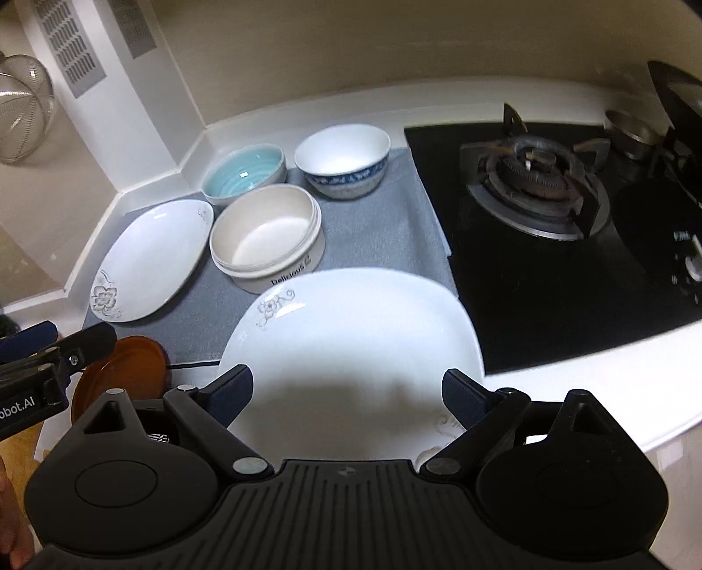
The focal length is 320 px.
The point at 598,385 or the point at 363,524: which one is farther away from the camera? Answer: The point at 598,385, by depth.
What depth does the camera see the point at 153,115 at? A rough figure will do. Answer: Roughly 40 cm.
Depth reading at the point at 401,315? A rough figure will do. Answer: Depth: 28 cm.
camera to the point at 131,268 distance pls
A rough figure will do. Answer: It's about 41 cm away.
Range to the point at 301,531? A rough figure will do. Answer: About 4 cm from the camera.
